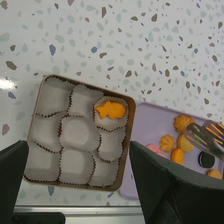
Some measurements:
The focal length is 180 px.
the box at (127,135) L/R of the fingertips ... right
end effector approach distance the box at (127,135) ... 127 mm
